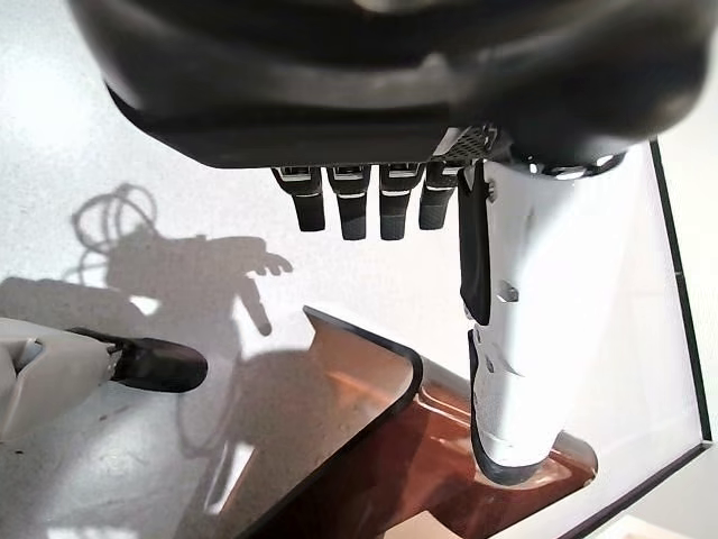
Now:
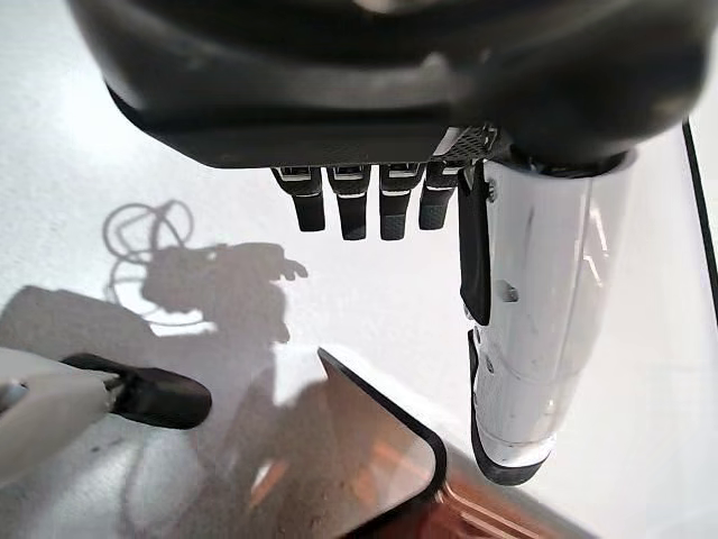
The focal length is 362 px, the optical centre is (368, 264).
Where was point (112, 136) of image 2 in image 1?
[68, 114]
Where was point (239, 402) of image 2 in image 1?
[234, 362]
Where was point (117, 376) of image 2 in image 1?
[114, 345]
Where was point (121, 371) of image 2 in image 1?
[117, 340]
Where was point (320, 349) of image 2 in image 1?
[305, 307]
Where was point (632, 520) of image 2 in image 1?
[603, 431]
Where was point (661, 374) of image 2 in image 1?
[623, 301]
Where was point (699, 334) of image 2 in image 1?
[657, 262]
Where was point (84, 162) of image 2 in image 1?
[43, 143]
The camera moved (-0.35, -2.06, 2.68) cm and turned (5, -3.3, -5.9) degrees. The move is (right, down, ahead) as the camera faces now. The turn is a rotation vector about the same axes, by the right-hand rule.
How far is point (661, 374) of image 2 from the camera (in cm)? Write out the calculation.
Same point in image 1: (623, 301)
Lens distortion: small
Corrected for the turn = (623, 301) rotated by (-5, 3.3, 5.9) degrees = (653, 365)
Disparity in y = 365 - 374 = -9 px, too small to triangulate
Depth ≈ 102.1 cm
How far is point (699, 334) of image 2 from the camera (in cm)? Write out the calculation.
Same point in image 1: (657, 262)
Lens distortion: small
Corrected for the turn = (657, 262) rotated by (-5, 3.3, 5.9) degrees = (692, 327)
Disparity in x = 692 - 699 = -7 px, too small to triangulate
Depth ≈ 114.6 cm
